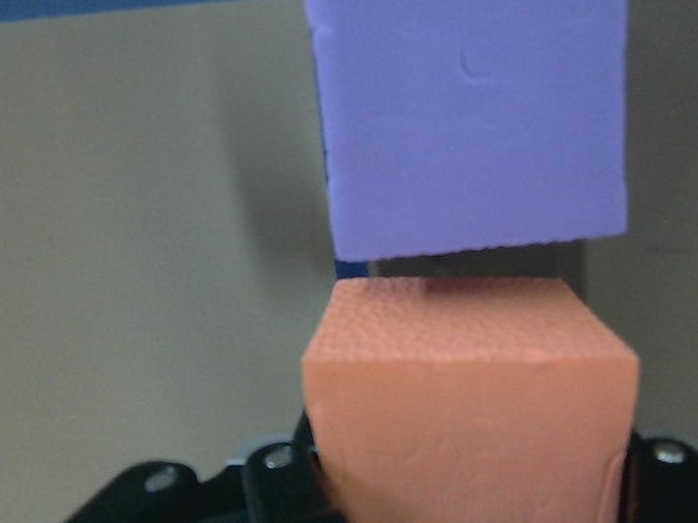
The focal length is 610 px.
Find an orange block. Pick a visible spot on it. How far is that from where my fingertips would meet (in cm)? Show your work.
Where the fingertips would meet: at (456, 395), depth ~ 15.9 cm
Orange block: at (470, 403), depth ~ 10.7 cm
Ahead = object depth - fingertip depth = 10.7 - 15.9 = -5.2 cm
Right of the fingertips ~ -0.1 cm
Down from the fingertips ~ -1.1 cm
Straight-line distance = sqrt(ahead**2 + right**2 + down**2) = sqrt((-5.2)**2 + (-0.1)**2 + (-1.1)**2) = 5.3 cm
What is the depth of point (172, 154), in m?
0.181
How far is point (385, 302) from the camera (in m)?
0.132
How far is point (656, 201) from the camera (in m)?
0.179
